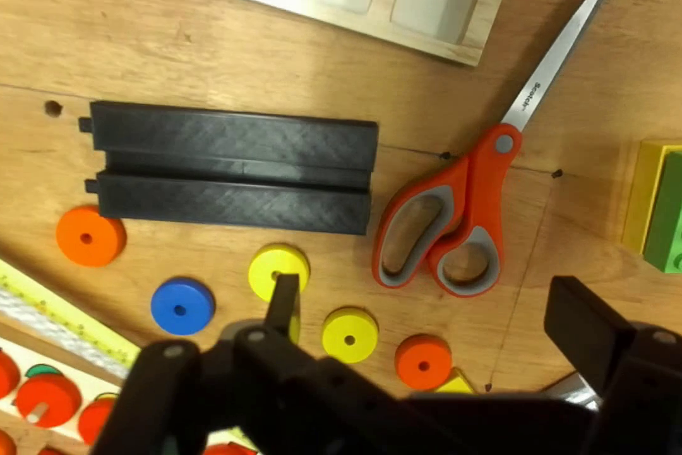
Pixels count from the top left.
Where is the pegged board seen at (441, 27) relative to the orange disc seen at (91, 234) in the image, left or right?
Right.

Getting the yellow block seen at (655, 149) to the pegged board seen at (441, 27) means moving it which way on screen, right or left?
Left.

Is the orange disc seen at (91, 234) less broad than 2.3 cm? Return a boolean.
False

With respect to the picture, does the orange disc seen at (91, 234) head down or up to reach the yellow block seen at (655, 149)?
Up.

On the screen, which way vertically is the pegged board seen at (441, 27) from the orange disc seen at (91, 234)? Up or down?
Up.

